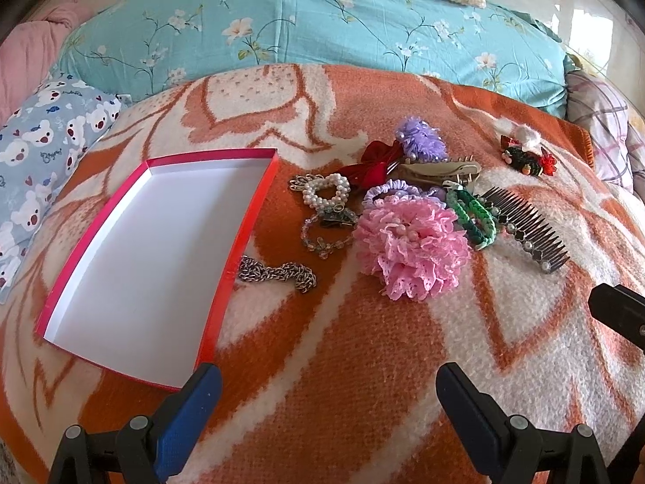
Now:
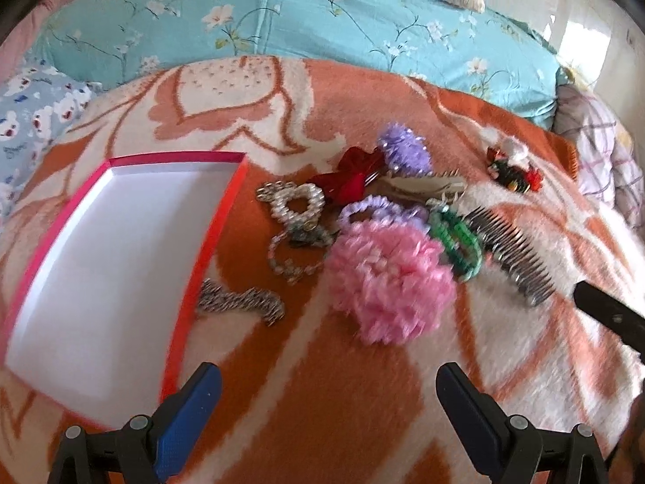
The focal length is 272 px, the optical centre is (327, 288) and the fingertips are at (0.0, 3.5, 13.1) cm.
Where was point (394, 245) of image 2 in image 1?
[413, 216]
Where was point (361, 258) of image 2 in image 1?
[384, 225]
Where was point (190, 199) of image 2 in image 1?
[227, 192]
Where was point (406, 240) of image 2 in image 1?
[423, 210]
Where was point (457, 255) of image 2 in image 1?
[473, 227]
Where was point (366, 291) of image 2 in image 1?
[388, 249]
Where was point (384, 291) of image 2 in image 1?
[405, 248]
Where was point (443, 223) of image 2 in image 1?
[459, 201]
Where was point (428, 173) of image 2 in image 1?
[444, 159]
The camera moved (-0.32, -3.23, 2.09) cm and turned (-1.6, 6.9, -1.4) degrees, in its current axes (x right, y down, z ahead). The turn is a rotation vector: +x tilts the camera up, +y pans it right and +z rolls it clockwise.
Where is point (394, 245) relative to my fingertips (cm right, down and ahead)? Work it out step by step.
Same point in image 1: (413, 216)
Lens distortion: too large to triangulate
Depth by eye ≈ 18.1 cm
Right of the camera = (x − centre x) × depth / focal length = (394 − 327) × 18.1 / 272 = 4.5 cm
Down from the camera = (y − centre y) × depth / focal length = (245 − 288) × 18.1 / 272 = -2.9 cm
Offset = (right, down, depth) − fingertips = (4.5, -2.9, 18.1) − (0.0, 3.5, 13.1) = (4.5, -6.4, 5.0) cm
Is that point where the fingertips would close? no
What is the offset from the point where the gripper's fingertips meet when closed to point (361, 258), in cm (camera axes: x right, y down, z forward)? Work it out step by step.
Same point in image 1: (384, 225)
Lens distortion: small
With the camera's turn undone = (384, 225) rotated by (1.6, -6.9, 1.4) degrees = (352, 219)
Parallax in y = 219 − 258 = -39 px
Pixels from centre = 219 − 288 = -69 px
Depth = (focal length × move down − pixels from centre × move ahead) / parallax = (272 × (-3.23) − (-69) × 2.09) / (-39) = (-878.56 − (-144.21)) / (-39) = -734.35 / (-39) = 18.8 cm
Right of the camera = (x − centre x) × depth / focal length = (361 − 327) × 18.8 / 272 = 2.4 cm
Down from the camera = (y − centre y) × depth / focal length = (258 − 288) × 18.8 / 272 = -2.1 cm
Offset = (right, down, depth) − fingertips = (2.4, -2.1, 18.8) − (0.0, 3.5, 13.1) = (2.4, -5.6, 5.7) cm
Is that point where the fingertips would close? no
